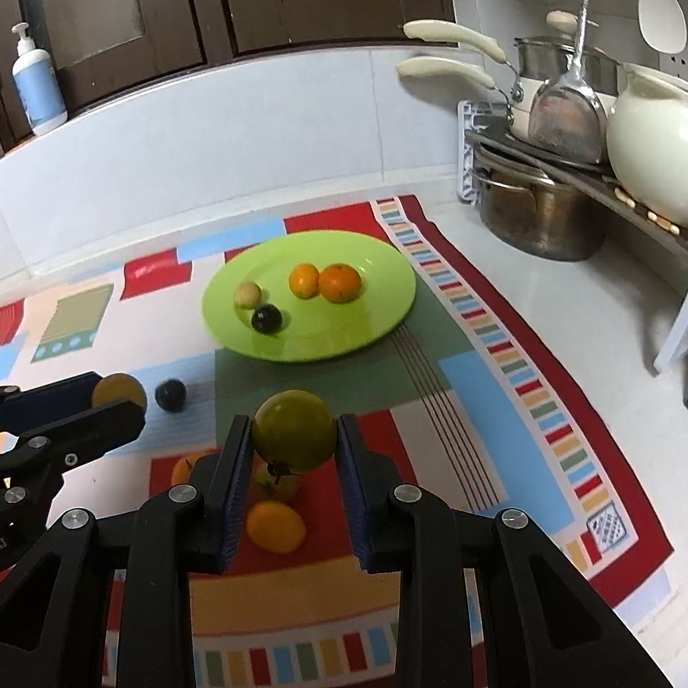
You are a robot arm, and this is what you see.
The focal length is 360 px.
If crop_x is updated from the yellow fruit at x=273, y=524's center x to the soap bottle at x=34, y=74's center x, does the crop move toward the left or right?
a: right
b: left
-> b
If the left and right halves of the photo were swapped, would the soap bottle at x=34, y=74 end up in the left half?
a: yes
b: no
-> b
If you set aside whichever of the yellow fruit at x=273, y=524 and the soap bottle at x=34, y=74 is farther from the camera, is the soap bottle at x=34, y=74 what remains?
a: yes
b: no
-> b
